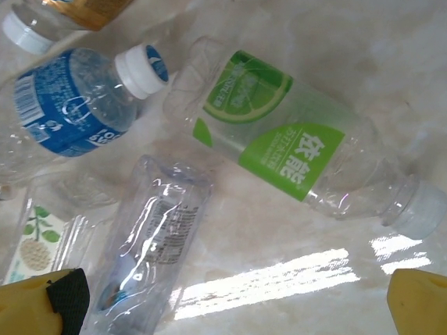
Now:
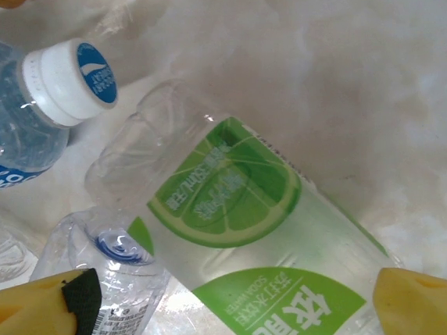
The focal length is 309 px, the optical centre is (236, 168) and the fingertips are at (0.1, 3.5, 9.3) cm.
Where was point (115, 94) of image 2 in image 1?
[167, 78]
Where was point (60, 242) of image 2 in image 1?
[142, 171]
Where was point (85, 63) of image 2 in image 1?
[151, 57]
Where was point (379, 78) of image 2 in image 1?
[342, 48]
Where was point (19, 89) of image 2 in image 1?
[114, 76]
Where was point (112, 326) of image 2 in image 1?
[178, 216]
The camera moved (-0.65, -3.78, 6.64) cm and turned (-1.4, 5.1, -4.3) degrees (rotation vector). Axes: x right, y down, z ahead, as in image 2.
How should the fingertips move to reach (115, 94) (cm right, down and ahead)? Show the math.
In image 1: (167, 78)
Lens distortion: small
Without the rotation = (167, 78) rotated by (1.4, -5.1, 4.3) degrees = (144, 61)
Disparity in y = 61 − 94 = -33 px
Pixels from centre = 61 − 168 = -107 px
Depth = (focal length × move down − pixels from centre × move ahead) / disparity = (309 × (-3.78) − (-107) × 6.64) / (-33) = (-1168.02 − (-710.48)) / (-33) = -457.54 / (-33) = 13.9 cm
Right of the camera = (x − centre x) × depth / focal length = (115 − 236) × 13.9 / 309 = -5.4 cm
Down from the camera = (y − centre y) × depth / focal length = (94 − 168) × 13.9 / 309 = -3.3 cm
From the fingertips = (right, down, depth) − fingertips = (-5.4, -3.3, 13.9) − (0.1, 3.5, 9.3) = (-5.5, -6.8, 4.6) cm
Would closing now pinch that exact spot? no
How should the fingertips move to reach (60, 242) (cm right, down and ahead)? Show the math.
In image 1: (142, 171)
Lens distortion: small
Without the rotation = (142, 171) rotated by (1.4, -5.1, 4.3) degrees = (111, 155)
Disparity in y = 155 − 242 = -87 px
Pixels from centre = 155 − 168 = -13 px
Depth = (focal length × move down − pixels from centre × move ahead) / disparity = (309 × (-3.78) − (-13) × 6.64) / (-87) = (-1168.02 − (-86.32)) / (-87) = -1081.7 / (-87) = 12.4 cm
Right of the camera = (x − centre x) × depth / focal length = (60 − 236) × 12.4 / 309 = -7.1 cm
Down from the camera = (y − centre y) × depth / focal length = (242 − 168) × 12.4 / 309 = 3.0 cm
From the fingertips = (right, down, depth) − fingertips = (-7.1, 3.0, 12.4) − (0.1, 3.5, 9.3) = (-7.2, -0.5, 3.1) cm
Would closing now pinch that exact spot? no
